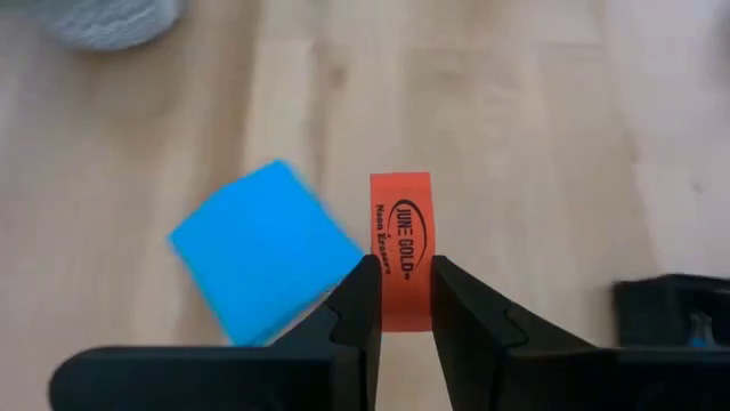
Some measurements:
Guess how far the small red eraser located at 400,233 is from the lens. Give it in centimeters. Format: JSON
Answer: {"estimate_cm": 10.0}
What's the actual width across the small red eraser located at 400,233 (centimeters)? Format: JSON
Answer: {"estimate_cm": 1.7}
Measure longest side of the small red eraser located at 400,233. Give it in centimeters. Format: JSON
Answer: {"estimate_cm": 4.3}
